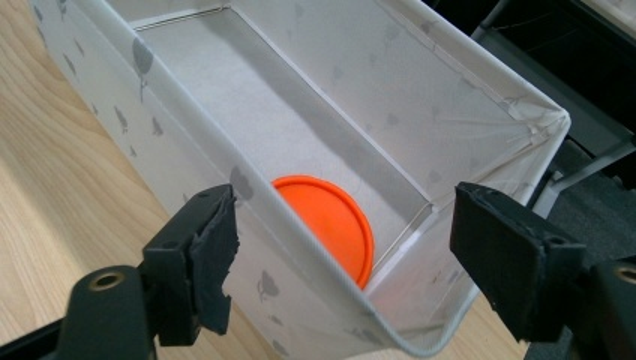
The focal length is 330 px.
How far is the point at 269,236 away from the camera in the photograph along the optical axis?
17.0 centimetres

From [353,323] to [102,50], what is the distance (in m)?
0.23

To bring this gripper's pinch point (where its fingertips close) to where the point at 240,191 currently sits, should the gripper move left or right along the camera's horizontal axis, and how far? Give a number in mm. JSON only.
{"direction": "left", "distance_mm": 48}

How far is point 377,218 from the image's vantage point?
40.3 centimetres

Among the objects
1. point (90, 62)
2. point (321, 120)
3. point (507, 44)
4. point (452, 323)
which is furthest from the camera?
point (507, 44)

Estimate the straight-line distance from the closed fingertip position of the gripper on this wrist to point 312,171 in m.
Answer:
0.30

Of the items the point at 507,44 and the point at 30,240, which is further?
the point at 507,44

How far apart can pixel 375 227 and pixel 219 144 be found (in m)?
0.27

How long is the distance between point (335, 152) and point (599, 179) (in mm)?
2170

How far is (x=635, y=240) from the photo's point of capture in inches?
66.54

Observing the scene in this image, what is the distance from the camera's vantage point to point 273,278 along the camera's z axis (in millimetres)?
198

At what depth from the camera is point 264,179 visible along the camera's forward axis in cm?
15.8

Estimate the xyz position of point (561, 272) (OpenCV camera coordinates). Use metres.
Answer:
(0.050, 0.019, 0.066)

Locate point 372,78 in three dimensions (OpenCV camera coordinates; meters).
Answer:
(0.072, -0.131, 0.417)

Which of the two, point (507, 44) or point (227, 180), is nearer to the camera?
point (227, 180)

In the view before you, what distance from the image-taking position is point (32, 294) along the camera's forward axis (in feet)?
0.87

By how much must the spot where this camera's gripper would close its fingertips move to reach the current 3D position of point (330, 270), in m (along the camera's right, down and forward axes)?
(-0.003, 0.033, 0.036)

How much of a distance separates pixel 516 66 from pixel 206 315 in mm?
1794

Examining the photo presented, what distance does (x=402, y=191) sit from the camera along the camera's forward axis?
43.5 centimetres

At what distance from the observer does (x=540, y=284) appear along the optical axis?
6.7 centimetres

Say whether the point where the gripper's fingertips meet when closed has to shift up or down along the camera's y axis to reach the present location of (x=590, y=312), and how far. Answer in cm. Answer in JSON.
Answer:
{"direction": "down", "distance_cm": 1.7}

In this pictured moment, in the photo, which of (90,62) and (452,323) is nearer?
(452,323)

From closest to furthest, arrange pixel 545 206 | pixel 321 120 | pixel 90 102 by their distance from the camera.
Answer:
1. pixel 90 102
2. pixel 321 120
3. pixel 545 206

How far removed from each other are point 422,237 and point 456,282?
21.9 centimetres

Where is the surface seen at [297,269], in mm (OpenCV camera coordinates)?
(-10, 45, 166)

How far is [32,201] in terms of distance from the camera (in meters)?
0.30

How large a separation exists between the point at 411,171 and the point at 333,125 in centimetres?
12.5
